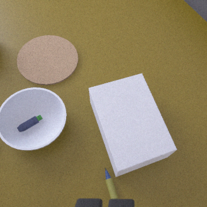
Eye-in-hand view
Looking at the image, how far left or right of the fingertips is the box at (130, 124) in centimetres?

1.1 to the right

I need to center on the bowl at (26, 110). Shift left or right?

left

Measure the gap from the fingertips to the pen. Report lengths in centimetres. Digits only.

23.4

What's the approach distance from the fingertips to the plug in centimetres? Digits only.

24.3

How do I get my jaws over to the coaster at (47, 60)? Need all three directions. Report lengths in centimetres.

13.6 to the left; 5.4 up; 32.4 forward

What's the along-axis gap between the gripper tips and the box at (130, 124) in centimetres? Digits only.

21.7

